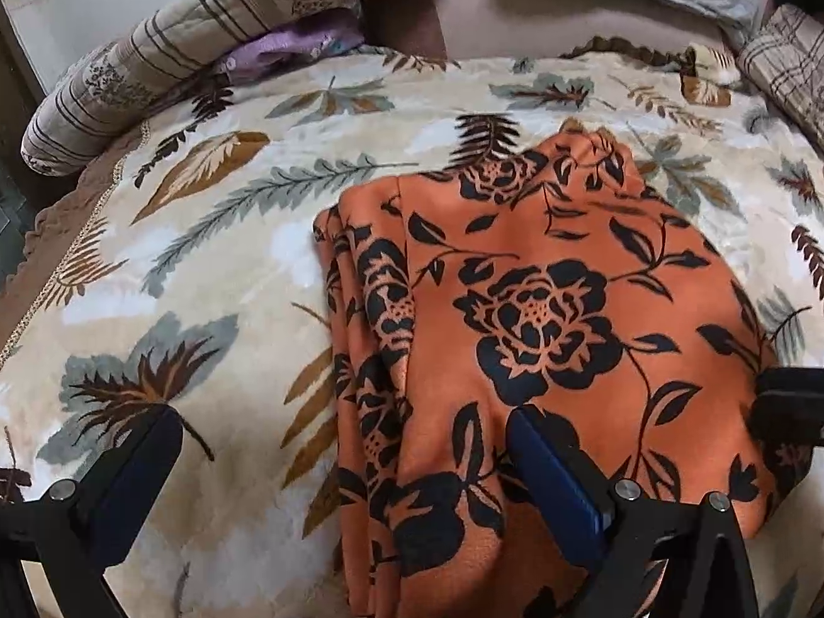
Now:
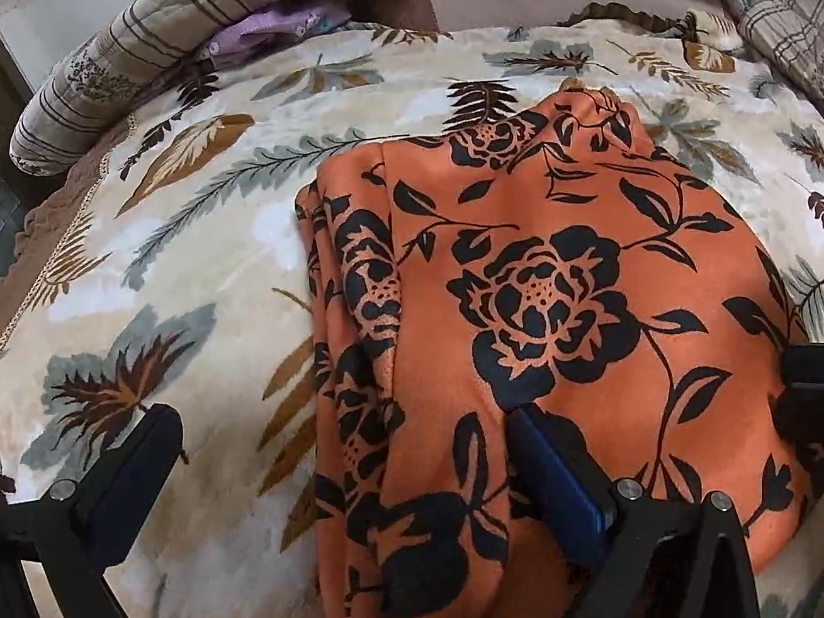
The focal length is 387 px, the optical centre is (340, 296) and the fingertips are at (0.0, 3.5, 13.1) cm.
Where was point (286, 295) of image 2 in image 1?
[304, 309]
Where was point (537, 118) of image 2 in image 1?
[538, 157]
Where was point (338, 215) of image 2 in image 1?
[361, 242]
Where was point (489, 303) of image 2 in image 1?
[492, 316]
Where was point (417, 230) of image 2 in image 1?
[429, 258]
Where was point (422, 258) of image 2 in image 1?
[433, 282]
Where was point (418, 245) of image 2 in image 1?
[429, 271]
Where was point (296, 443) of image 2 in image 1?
[315, 443]
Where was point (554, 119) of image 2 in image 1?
[554, 159]
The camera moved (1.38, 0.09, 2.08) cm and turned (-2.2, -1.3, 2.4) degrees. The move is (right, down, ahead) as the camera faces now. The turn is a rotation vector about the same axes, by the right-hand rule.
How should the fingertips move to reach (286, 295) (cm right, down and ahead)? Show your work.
Same point in image 1: (304, 309)
Lens distortion: small
Without the rotation = (304, 309) rotated by (2.2, 1.3, -2.4) degrees = (313, 295)
Shift in x = 313 − 286 = 27 px
Pixels from centre = 313 − 340 = -27 px
Depth = (focal length × move right − pixels from centre × move ahead) ÷ shift = (387 × 1.38 − (-27) × 2.08) ÷ 27 = (534.06 − (-56.16)) ÷ 27 = 590.22 ÷ 27 = 21.9 cm
Right of the camera = (x − centre x) × depth ÷ focal length = (286 − 340) × 21.9 ÷ 387 = -3.1 cm
Down from the camera = (y − centre y) × depth ÷ focal length = (295 − 296) × 21.9 ÷ 387 = -0.1 cm
Offset = (right, down, depth) − fingertips = (-3.1, -0.1, 21.9) − (0.0, 3.5, 13.1) = (-3.1, -3.6, 8.8) cm
Would the fingertips close on that exact spot? no
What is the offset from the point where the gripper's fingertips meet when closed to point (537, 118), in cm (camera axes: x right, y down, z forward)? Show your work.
Same point in image 1: (538, 157)
Lens distortion: too large to triangulate
Estimated depth ≈ 19.8 cm
Right of the camera ≈ 12.2 cm
Down from the camera ≈ -11.0 cm
Offset = (right, down, depth) − fingertips = (12.2, -11.0, 19.8) − (0.0, 3.5, 13.1) = (12.2, -14.5, 6.7) cm
Would the fingertips close on that exact spot? no
